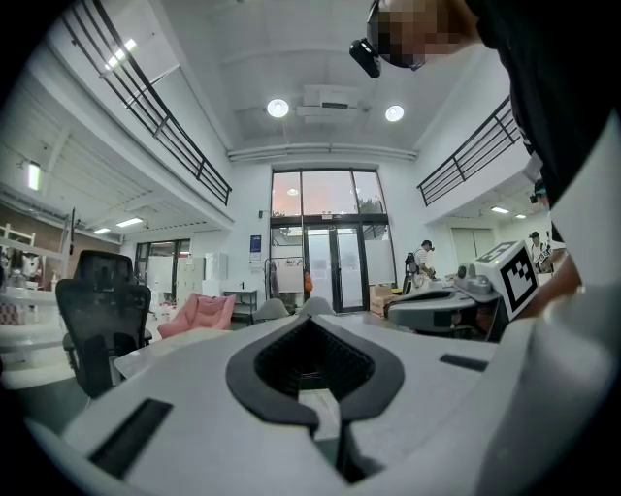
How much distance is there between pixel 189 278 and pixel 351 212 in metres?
4.835

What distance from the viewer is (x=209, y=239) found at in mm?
3667

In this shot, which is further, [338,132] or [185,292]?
[338,132]

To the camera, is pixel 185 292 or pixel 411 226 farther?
pixel 411 226

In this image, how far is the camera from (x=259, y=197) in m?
3.924

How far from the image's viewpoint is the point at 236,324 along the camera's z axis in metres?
3.040

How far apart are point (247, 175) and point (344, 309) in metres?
4.812

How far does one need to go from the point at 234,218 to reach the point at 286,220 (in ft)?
4.798

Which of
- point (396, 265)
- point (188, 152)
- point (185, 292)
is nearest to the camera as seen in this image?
point (188, 152)

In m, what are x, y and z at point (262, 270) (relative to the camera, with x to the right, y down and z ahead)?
(-1.172, 0.651, 3.572)

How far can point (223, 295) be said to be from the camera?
3231 mm

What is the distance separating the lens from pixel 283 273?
12.025 feet

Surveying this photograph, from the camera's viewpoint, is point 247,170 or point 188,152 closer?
point 188,152

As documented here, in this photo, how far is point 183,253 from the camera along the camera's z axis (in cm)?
374.9

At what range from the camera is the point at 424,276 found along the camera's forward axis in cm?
227.0

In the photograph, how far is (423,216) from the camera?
390.6cm

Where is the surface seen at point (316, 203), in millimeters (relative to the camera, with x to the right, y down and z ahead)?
(236, -1220, 4209)

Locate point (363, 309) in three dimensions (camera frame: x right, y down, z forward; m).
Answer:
(1.500, 1.778, 3.692)

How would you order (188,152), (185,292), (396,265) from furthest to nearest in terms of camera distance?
(396,265) > (185,292) > (188,152)

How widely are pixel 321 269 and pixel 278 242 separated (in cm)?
137.9

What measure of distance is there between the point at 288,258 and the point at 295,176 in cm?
260.8

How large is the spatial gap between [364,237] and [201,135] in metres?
4.985

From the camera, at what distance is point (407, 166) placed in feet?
13.783
